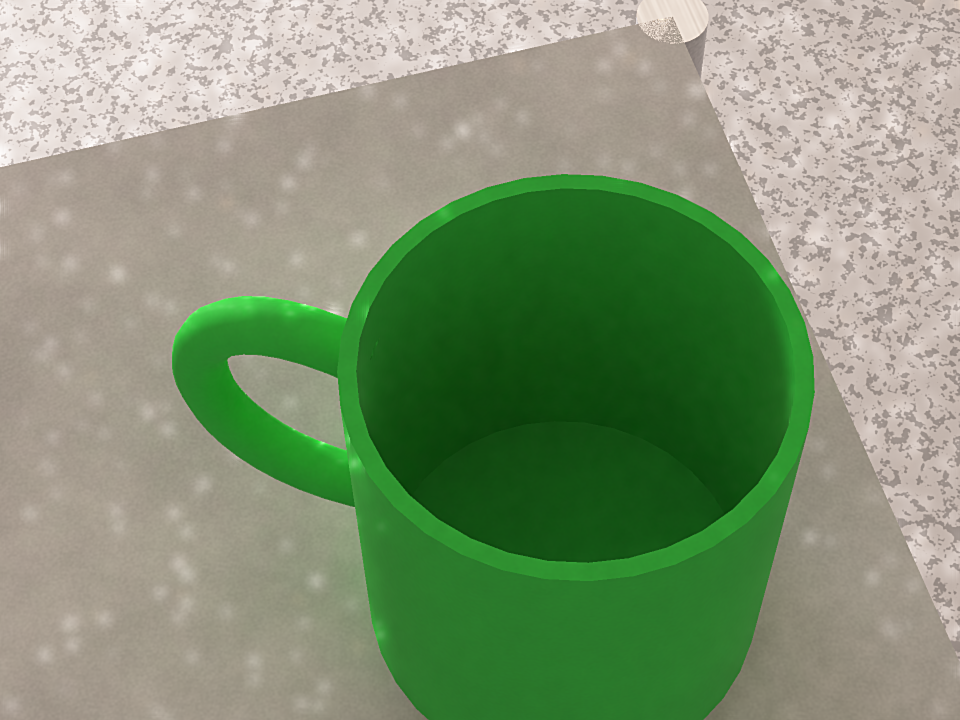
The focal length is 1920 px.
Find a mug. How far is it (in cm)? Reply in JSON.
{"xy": [544, 443], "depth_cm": 38.5}
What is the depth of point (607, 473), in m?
0.382
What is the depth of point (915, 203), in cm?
121.9
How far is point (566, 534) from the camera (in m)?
0.375
